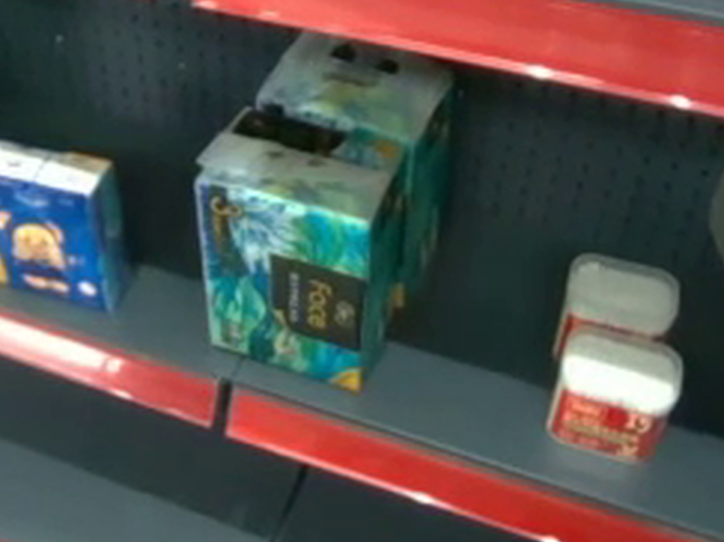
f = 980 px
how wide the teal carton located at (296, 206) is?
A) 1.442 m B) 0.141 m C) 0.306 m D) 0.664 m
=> B)
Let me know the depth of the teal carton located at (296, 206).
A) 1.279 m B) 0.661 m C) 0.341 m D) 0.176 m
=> B)
